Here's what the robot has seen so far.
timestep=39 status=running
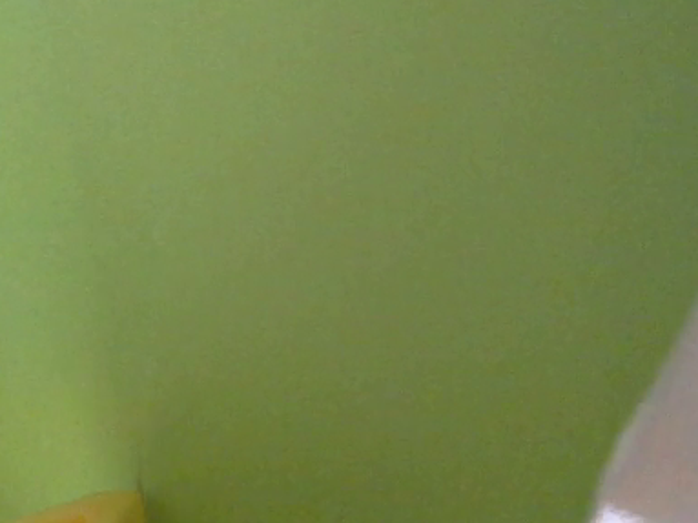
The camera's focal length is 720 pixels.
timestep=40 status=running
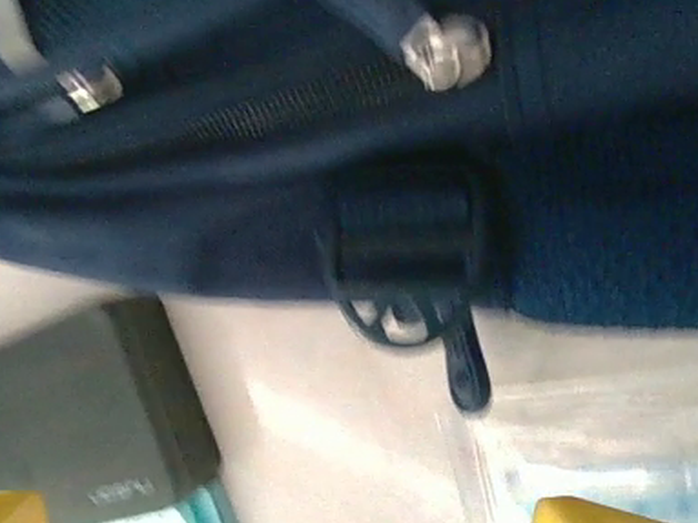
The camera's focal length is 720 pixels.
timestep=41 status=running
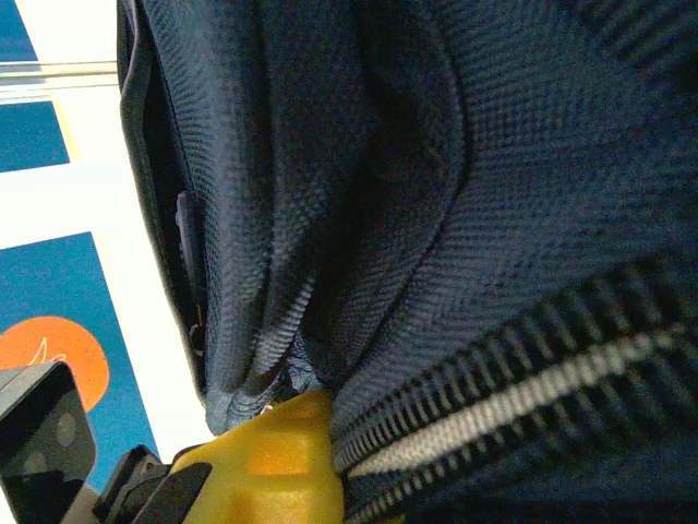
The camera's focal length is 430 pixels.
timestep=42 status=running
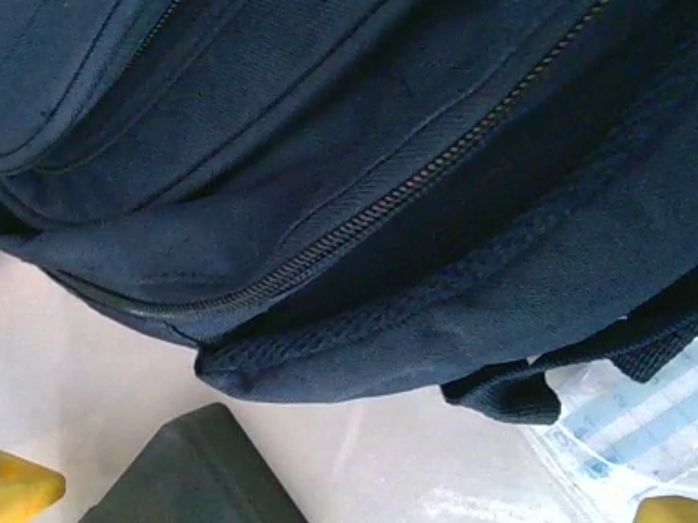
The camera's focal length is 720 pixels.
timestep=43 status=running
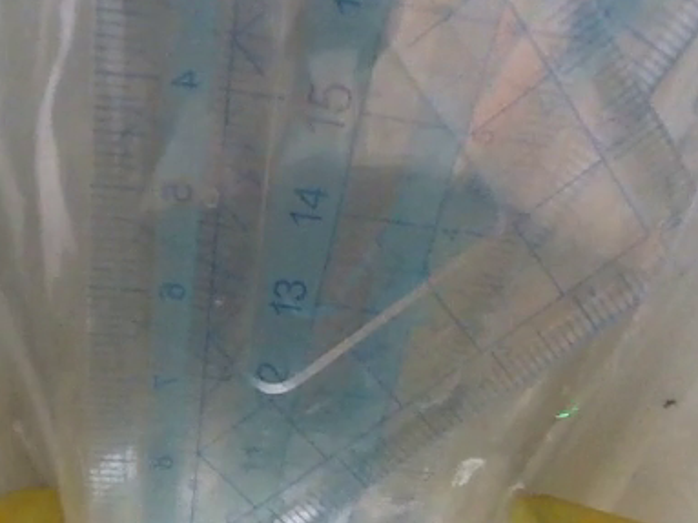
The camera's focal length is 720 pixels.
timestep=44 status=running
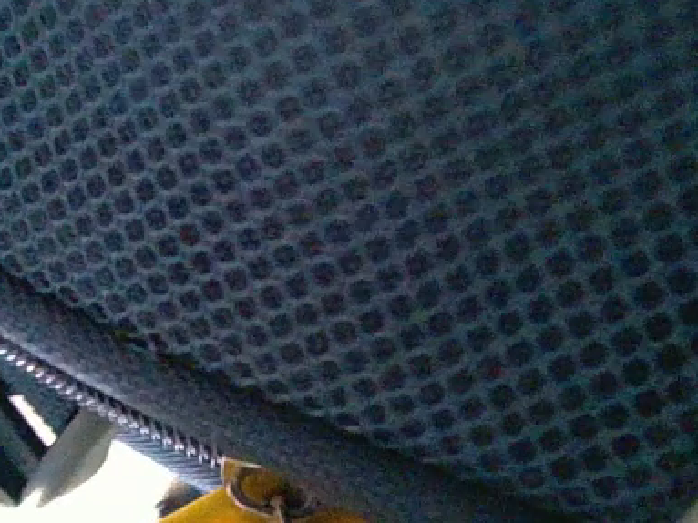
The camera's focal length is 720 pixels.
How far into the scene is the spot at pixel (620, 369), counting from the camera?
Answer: 74 mm
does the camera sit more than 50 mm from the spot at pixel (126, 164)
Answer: yes
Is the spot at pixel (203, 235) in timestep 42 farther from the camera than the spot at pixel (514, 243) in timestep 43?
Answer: yes
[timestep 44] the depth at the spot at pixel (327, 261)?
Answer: 76 mm
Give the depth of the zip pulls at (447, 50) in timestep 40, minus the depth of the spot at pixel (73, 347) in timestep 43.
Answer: 70 mm
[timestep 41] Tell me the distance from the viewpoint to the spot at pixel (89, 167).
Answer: 656 mm
